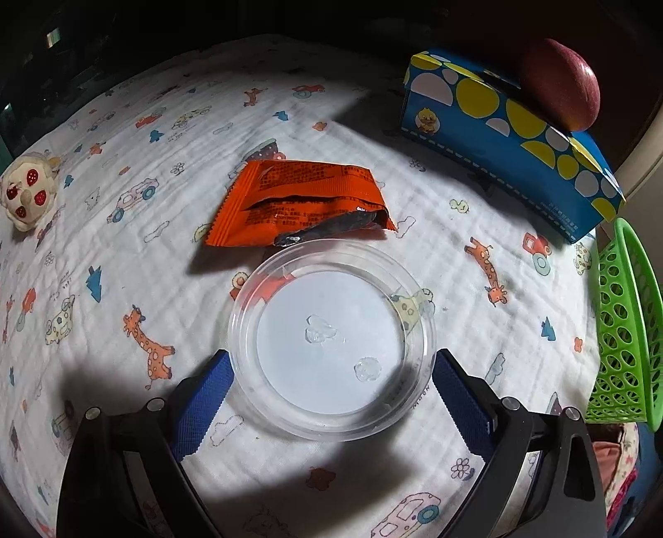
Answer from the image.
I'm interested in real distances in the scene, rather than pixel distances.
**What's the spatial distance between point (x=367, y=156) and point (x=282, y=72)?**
0.230 metres

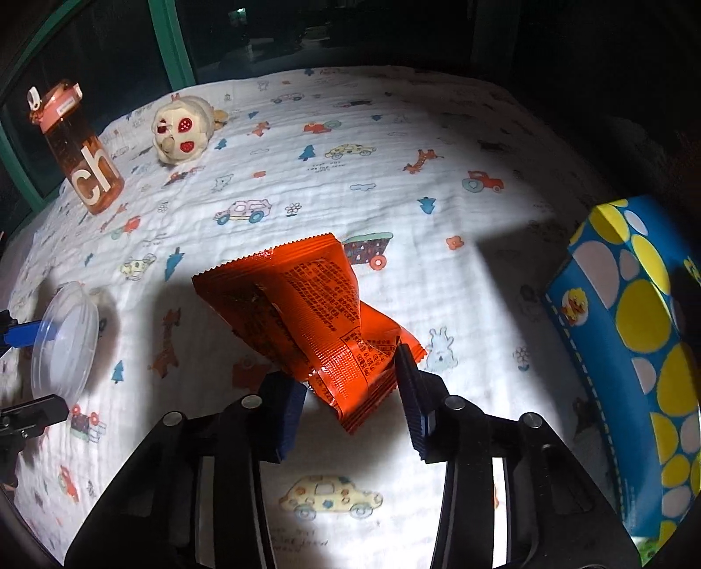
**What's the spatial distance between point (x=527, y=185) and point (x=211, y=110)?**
0.393 metres

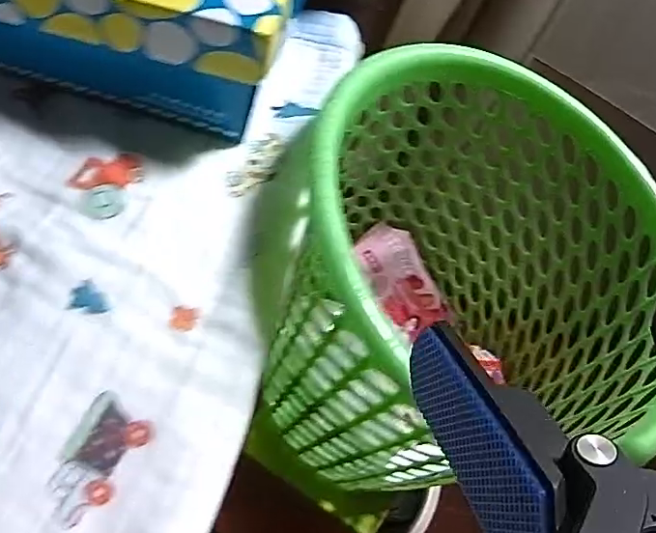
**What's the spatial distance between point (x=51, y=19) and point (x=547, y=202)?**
0.360 metres

